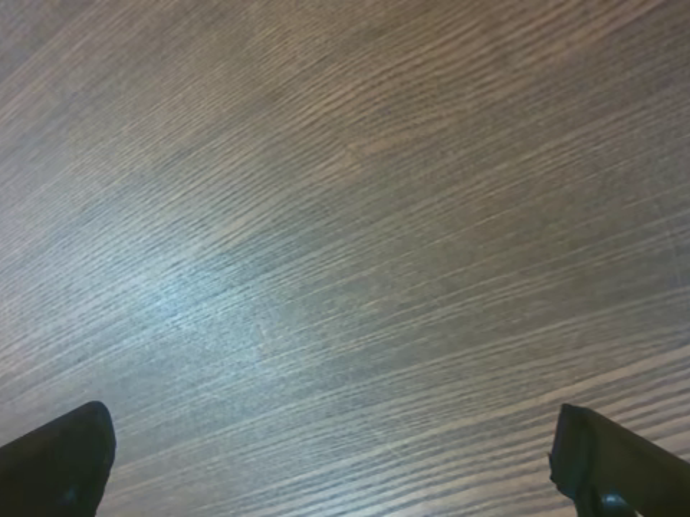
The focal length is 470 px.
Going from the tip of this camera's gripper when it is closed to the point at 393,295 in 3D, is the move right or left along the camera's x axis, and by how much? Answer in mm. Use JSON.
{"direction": "right", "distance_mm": 23}

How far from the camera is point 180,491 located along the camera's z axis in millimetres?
254

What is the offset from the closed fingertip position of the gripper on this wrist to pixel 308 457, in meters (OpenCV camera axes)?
(-0.017, 0.063, 0.134)

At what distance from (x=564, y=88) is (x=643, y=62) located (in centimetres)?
2.8

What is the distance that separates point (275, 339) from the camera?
0.229 m

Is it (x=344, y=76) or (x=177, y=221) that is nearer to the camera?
(x=344, y=76)

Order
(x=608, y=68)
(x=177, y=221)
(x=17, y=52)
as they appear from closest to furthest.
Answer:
1. (x=608, y=68)
2. (x=177, y=221)
3. (x=17, y=52)

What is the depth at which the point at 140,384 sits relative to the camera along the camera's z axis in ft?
0.841

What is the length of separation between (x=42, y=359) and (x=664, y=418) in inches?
12.67

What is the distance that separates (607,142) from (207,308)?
0.639 ft

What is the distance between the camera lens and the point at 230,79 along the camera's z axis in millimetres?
224

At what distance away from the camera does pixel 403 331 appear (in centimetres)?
20.9

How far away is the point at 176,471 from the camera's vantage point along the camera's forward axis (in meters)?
0.254

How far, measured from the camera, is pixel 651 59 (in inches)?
6.78

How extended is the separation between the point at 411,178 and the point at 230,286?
4.09 inches

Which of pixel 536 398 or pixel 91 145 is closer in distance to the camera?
pixel 536 398

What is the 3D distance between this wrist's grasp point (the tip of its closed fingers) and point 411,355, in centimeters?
11.9

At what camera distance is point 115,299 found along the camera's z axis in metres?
0.257

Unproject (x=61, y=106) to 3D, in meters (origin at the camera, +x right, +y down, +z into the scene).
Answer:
(-0.159, -0.085, 0.256)

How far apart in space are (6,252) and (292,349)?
194mm

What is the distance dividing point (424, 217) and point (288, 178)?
6.7 centimetres

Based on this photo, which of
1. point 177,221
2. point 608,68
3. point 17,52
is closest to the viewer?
point 608,68

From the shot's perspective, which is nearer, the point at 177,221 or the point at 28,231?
the point at 177,221

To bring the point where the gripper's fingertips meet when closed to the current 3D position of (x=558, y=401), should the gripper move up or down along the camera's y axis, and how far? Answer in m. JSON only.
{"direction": "down", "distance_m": 0.024}

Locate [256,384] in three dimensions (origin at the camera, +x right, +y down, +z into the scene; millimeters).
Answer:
(-44, 63, 234)

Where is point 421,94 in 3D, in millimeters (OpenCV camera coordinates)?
(33, -70, 198)

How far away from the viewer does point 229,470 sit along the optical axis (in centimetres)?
24.4
